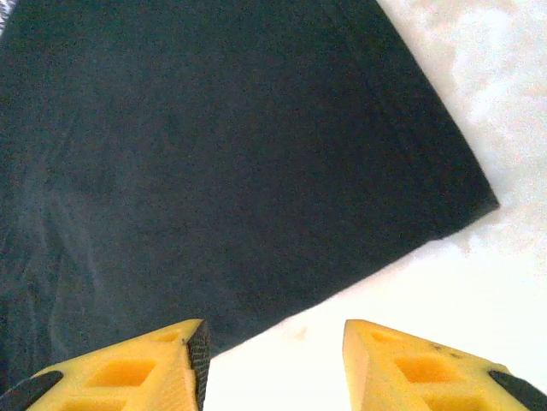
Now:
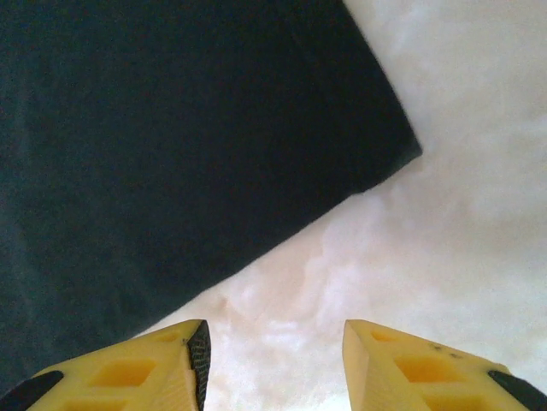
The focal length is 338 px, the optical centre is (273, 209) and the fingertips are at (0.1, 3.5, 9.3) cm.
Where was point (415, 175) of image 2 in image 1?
[493, 227]
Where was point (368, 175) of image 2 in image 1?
[446, 224]
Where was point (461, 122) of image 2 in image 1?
[538, 181]
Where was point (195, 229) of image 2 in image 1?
[284, 261]
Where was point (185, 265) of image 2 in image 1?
[272, 292]
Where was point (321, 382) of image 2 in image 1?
out of view
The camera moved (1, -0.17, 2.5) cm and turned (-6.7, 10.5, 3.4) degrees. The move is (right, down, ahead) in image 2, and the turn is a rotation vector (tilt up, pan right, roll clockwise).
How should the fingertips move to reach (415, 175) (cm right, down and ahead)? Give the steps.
In image 1: (493, 227)
Lens distortion: small
With the camera's turn undone = (493, 227) rotated by (6.7, -10.5, -3.4) degrees = (413, 177)
Shift in x = 413 - 415 = -2 px, too small to triangulate
Depth by eye ~ 11.6 cm
Right of the camera = (x - centre x) * depth / focal length = (415 - 273) * 11.6 / 338 = 4.9 cm
Down from the camera = (y - centre y) * depth / focal length = (175 - 209) * 11.6 / 338 = -1.2 cm
Offset = (right, down, depth) - fingertips = (4.9, -1.2, 11.6) - (0.1, 3.5, 9.3) = (4.8, -4.7, 2.3) cm
Is that point where the fingertips would close? no
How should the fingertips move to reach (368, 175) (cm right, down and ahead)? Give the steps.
In image 1: (446, 224)
Lens distortion: small
With the camera's turn undone = (446, 224) rotated by (6.7, -10.5, -3.4) degrees = (374, 177)
Shift in x = 374 - 368 = 6 px, too small to triangulate
Depth by eye ~ 12.2 cm
Right of the camera = (x - centre x) * depth / focal length = (368 - 273) * 12.2 / 338 = 3.4 cm
Down from the camera = (y - centre y) * depth / focal length = (175 - 209) * 12.2 / 338 = -1.2 cm
Offset = (right, down, depth) - fingertips = (3.4, -1.2, 12.2) - (0.1, 3.5, 9.3) = (3.3, -4.7, 2.9) cm
Is that point where the fingertips would close? no
